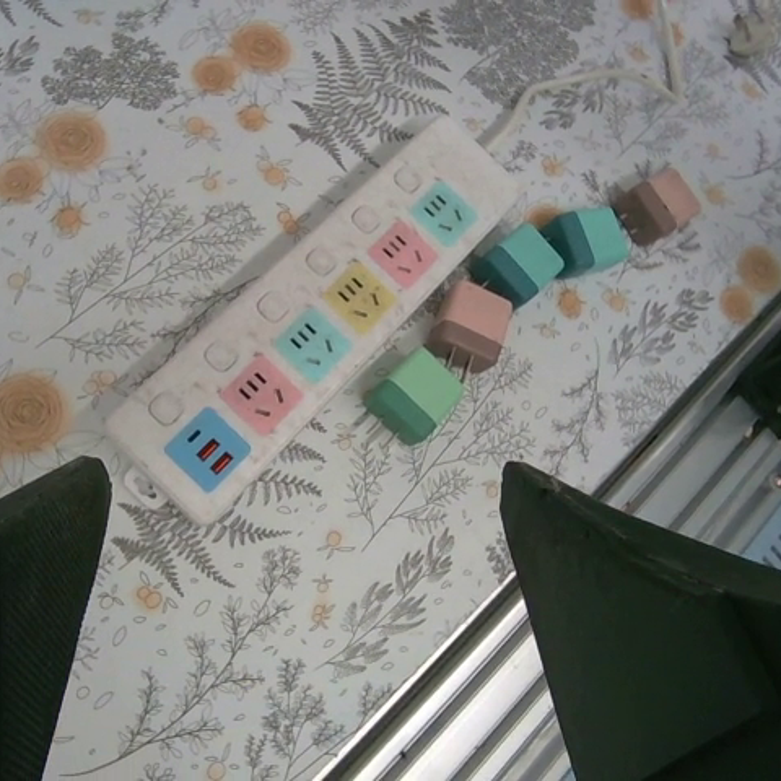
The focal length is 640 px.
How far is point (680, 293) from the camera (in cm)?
46.4
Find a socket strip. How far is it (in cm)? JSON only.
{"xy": [210, 418], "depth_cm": 34.2}
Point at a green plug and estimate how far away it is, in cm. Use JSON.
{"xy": [420, 394], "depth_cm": 37.4}
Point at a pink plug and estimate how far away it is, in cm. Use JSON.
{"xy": [471, 326], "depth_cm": 39.1}
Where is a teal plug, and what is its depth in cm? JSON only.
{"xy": [589, 239], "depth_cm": 42.5}
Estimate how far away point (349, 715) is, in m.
0.352
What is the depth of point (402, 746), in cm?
35.5
